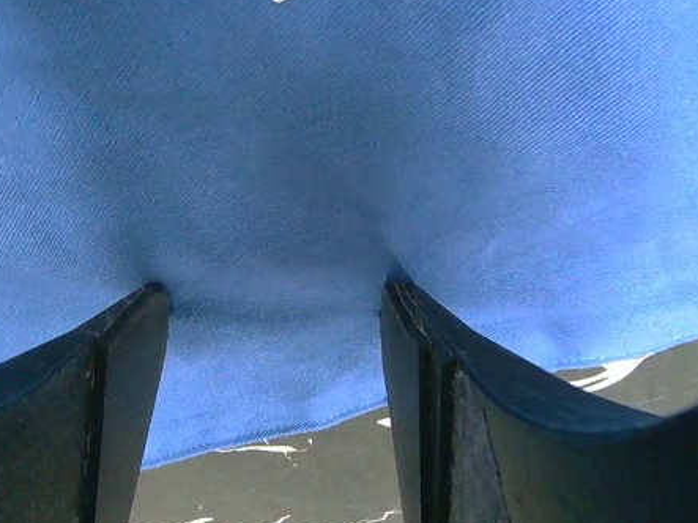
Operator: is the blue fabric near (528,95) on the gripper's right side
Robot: Yep.
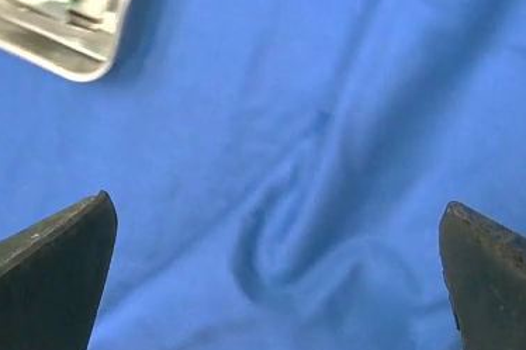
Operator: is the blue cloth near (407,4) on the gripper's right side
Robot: Yep.
